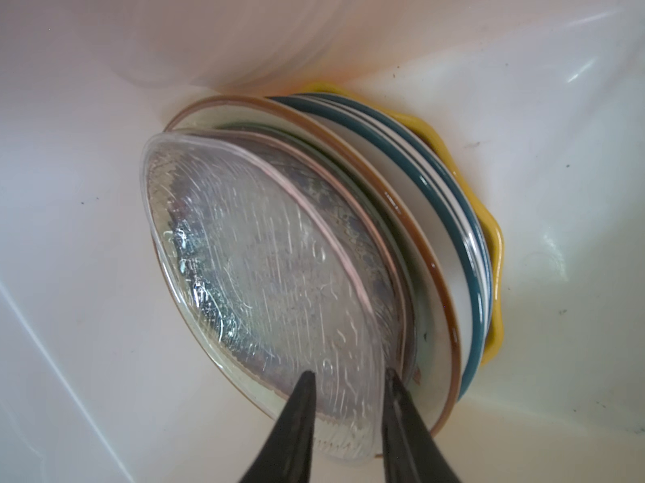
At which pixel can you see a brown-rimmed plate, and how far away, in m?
(428, 268), 0.084 m

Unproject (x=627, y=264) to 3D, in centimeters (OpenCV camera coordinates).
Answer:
(12.8, 0.9, 10.3)

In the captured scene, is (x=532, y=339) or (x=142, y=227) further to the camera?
(x=142, y=227)

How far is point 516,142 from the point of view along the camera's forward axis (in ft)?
0.35

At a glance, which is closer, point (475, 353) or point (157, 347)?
point (475, 353)

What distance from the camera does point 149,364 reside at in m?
0.20

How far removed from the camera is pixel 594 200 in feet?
0.33

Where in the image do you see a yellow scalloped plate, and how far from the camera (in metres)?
(496, 250), 0.106 metres

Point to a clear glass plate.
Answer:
(257, 268)

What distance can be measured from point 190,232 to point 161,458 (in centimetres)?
14.5

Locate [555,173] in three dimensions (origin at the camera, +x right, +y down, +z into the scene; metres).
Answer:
(0.098, -0.027, 0.104)

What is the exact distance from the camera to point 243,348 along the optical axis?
0.18 m

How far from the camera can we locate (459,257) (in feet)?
0.30

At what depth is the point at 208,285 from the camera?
0.17 m

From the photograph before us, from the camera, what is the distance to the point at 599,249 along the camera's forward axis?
106 mm

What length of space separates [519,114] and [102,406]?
0.27 meters

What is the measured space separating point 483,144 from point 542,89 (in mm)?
27

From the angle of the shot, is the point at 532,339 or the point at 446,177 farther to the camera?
the point at 532,339

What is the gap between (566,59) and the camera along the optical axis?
0.09m

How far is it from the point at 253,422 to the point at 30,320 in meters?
0.14
